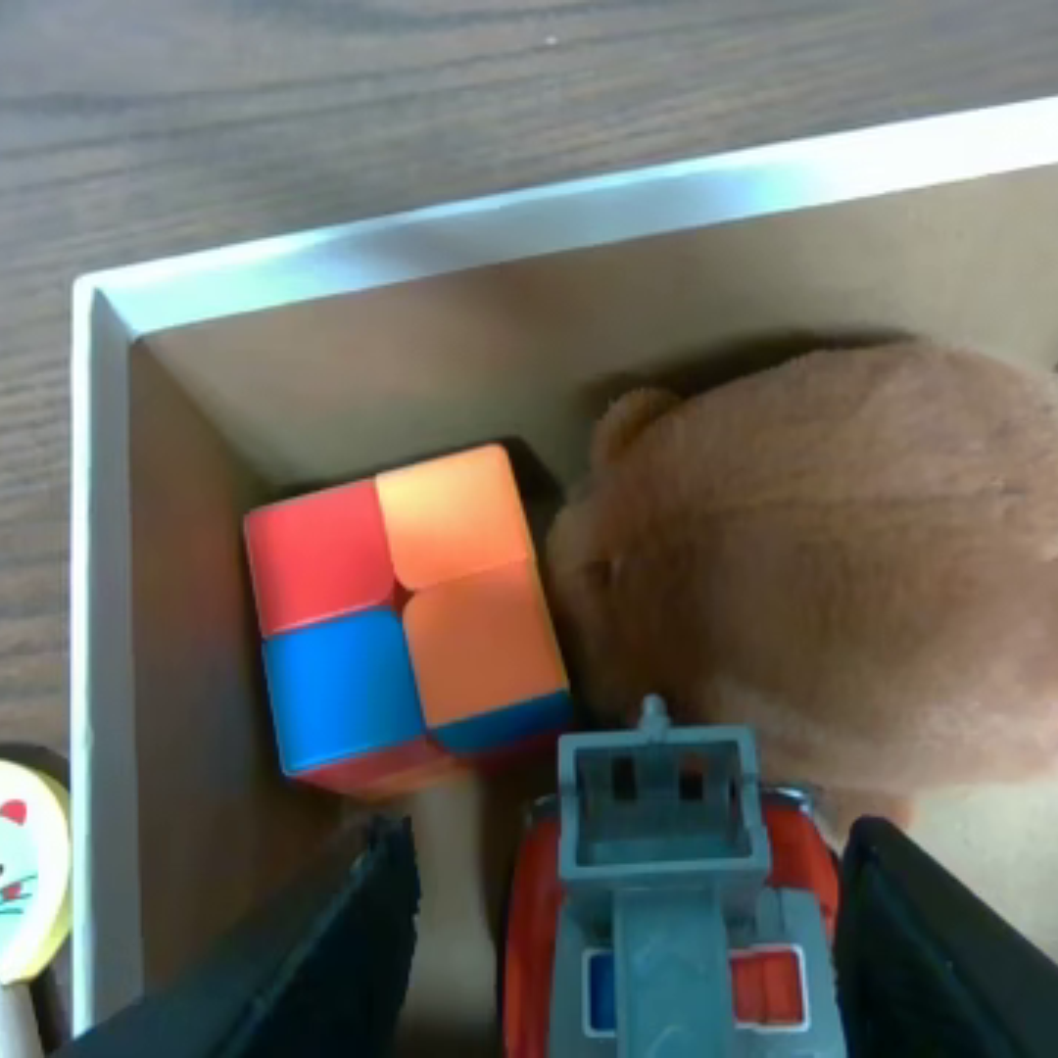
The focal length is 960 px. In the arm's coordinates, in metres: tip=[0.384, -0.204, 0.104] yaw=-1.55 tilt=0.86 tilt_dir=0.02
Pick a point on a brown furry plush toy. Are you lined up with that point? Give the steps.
Brown furry plush toy: pixel (880, 553)
Going straight down, the gripper lands at: (601, 881)
Gap right in the image ≈ 0.038 m
Gap up in the image ≈ 0.042 m
Image right, in the arm's axes = (cos(yaw), sin(yaw)) = (cos(-1.55), sin(-1.55)) = (0.021, -1.000)
Image up, in the arm's axes = (-sin(yaw), cos(yaw)) = (1.000, 0.021)
Move = gap right × image right + gap up × image up = 0.038 × (0.021, -1.000) + 0.042 × (1.000, 0.021) = (0.043, -0.037) m
New position = tip + move = (0.384, -0.204) + (0.043, -0.037) = (0.427, -0.241) m
Distance to move = √(0.043² + (-0.037)²) = 0.057 m
Lined up (within 0.02 m)? 0.057 ≥ 0.02, so no
